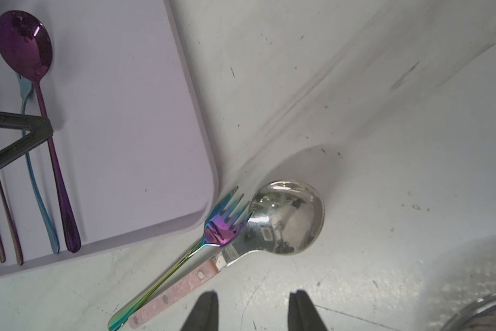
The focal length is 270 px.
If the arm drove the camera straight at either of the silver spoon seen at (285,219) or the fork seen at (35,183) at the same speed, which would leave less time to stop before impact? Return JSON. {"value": "the silver spoon"}
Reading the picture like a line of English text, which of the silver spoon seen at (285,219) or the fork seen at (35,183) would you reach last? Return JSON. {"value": "the silver spoon"}
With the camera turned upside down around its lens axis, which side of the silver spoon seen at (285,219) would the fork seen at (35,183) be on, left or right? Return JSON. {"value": "right"}
